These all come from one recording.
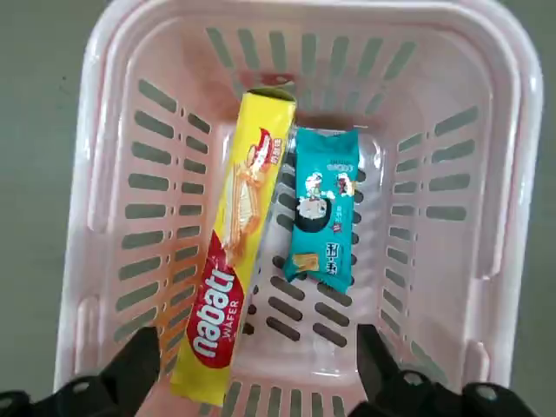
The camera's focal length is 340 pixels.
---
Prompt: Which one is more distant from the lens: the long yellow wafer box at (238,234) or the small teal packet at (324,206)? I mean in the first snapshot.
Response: small teal packet

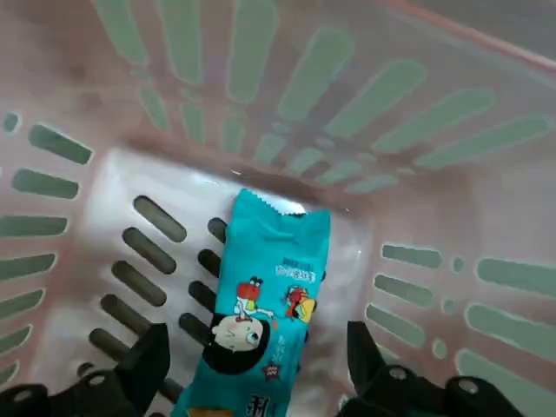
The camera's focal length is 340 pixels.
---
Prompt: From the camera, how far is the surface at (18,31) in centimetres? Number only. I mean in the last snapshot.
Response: 9.0

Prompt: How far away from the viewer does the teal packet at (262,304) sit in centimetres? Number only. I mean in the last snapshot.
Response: 15.2

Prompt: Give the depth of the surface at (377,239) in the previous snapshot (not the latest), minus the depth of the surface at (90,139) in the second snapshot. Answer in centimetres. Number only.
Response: 13.5

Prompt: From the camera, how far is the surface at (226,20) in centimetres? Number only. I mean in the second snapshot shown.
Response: 7.1

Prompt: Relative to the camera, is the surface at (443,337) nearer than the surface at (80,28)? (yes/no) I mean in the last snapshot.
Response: No.

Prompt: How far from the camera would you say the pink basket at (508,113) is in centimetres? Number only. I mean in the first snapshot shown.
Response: 14.1

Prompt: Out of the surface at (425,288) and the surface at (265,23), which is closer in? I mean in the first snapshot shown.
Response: surface at (265,23)

